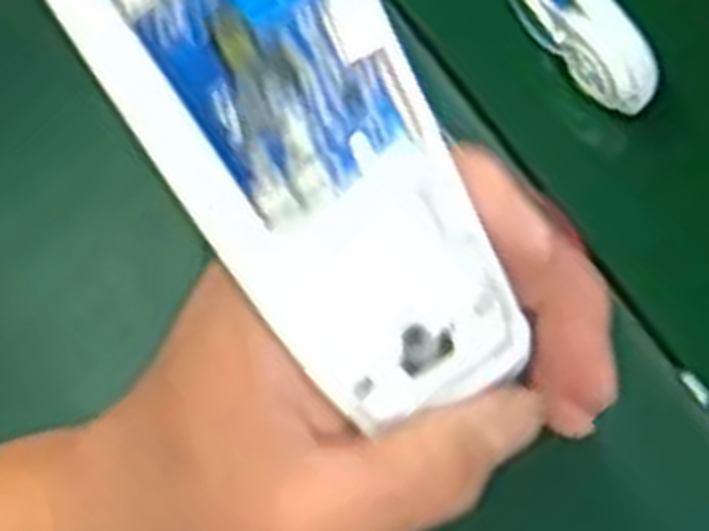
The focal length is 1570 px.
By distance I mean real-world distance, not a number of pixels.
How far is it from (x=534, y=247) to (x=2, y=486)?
147 millimetres

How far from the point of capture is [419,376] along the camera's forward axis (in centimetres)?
32.4

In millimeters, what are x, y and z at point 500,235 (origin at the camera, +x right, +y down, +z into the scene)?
(28, -6, 307)

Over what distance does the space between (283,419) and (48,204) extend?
44.7cm

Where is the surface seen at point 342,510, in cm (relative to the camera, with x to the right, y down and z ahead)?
(-0.3, 5.0, 32.7)

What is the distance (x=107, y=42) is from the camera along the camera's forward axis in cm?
29.1

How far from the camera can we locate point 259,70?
0.933 ft

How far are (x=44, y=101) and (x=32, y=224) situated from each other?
0.061 meters

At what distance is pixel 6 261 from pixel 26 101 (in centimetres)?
7.9

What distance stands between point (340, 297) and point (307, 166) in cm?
3.5

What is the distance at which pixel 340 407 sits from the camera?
1.066ft

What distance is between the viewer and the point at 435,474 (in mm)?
328

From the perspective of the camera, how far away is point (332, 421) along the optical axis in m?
0.330

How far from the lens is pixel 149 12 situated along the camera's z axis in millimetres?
279

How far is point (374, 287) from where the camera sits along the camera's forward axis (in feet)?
1.022

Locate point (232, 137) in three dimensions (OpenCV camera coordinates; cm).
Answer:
(-2.2, -2.4, 28.7)

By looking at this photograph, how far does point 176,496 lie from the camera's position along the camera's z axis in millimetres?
343
